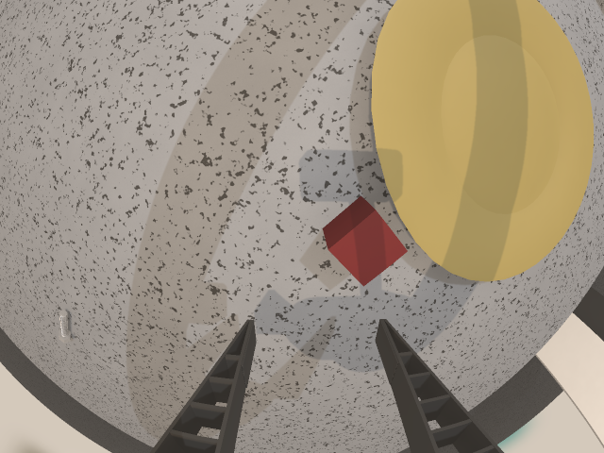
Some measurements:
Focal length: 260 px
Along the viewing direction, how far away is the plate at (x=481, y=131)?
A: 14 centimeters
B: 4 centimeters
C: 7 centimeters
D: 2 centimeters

A

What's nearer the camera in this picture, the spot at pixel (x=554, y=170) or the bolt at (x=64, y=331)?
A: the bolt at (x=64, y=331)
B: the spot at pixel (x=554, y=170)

B

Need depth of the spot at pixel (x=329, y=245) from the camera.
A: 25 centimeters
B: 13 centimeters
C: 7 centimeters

B

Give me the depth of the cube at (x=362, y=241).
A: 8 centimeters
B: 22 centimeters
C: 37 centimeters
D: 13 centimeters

D

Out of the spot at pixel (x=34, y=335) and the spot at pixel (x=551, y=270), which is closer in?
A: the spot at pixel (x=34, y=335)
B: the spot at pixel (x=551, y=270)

B

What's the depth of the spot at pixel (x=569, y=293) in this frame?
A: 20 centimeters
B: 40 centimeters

A

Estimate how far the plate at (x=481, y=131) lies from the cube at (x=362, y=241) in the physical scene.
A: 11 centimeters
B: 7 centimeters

A

